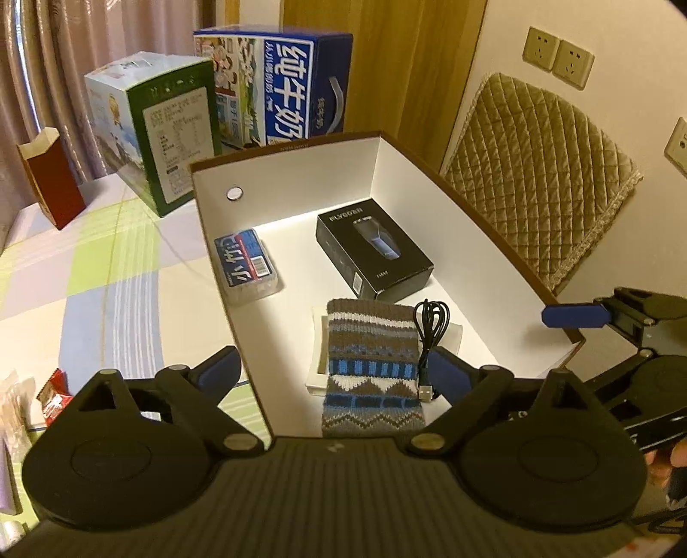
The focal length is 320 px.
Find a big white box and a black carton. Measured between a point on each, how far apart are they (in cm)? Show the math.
Big white box: pixel (399, 172), depth ~ 38.7 cm
Black carton: pixel (374, 253), depth ~ 34.3 cm
Gap in the image plane ~ 11.4 cm
Depth gap = 38.7 - 34.3 = 4.4 cm
Total distance = sqrt(gap in the image plane**2 + depth gap**2) = sqrt(11.4**2 + 4.4**2) = 12.2 cm
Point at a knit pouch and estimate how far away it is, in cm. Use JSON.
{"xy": [372, 365], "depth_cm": 25.6}
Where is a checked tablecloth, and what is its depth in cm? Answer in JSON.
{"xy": [107, 275], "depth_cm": 34.5}
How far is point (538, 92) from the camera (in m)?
0.496
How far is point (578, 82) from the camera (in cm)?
42.6
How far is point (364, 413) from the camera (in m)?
0.242
